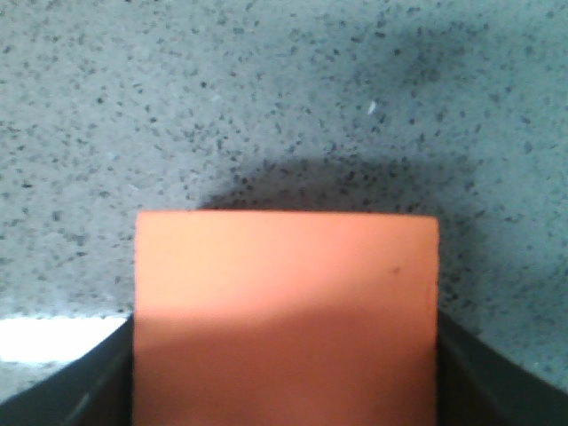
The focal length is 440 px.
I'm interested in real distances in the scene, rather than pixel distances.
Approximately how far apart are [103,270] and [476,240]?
12.5 cm

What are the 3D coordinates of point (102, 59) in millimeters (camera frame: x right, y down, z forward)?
(-60, -48, 148)

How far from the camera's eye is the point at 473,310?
0.485ft

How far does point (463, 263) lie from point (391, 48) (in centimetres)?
7.7

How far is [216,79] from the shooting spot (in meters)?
0.149

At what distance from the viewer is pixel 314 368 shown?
87 mm

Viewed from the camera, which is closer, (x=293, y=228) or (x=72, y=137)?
(x=293, y=228)

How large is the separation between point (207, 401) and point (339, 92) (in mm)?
105

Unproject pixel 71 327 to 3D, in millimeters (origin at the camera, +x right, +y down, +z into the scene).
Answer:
(-69, 41, 146)

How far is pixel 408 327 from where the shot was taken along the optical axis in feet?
0.285

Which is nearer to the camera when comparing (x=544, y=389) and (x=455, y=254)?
(x=544, y=389)

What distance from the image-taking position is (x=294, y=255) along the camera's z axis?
0.284 ft

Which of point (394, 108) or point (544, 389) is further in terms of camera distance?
point (394, 108)

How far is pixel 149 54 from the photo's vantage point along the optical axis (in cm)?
14.9

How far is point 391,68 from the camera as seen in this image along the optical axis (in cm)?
15.0

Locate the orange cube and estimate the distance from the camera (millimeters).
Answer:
(285,294), 86 millimeters

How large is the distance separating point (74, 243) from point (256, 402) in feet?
0.301

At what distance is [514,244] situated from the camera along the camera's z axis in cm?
14.9
